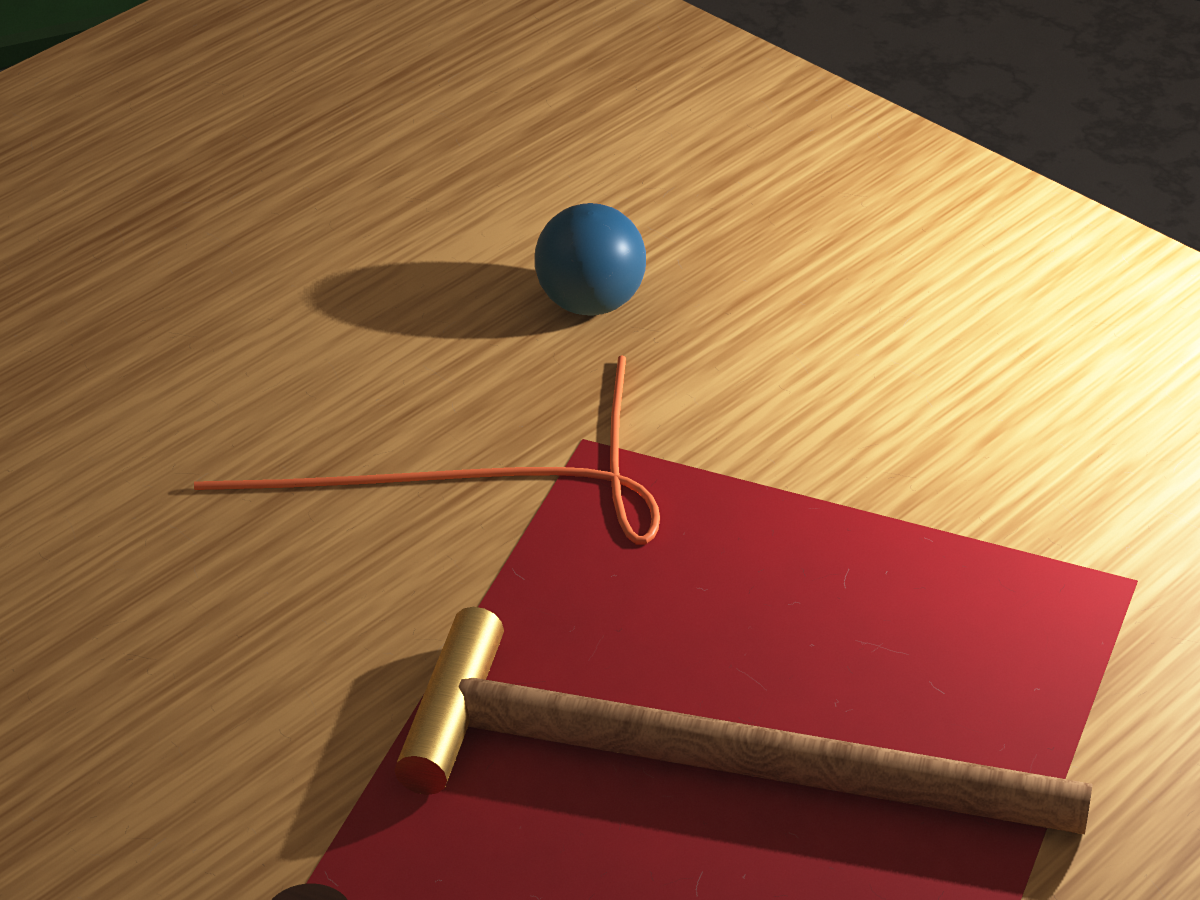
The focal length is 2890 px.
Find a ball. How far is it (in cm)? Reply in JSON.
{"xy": [590, 259], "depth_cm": 168.5}
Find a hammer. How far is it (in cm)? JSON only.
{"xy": [704, 743], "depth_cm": 142.6}
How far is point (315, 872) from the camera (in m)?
1.388
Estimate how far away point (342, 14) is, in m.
1.993
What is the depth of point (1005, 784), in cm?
140.2
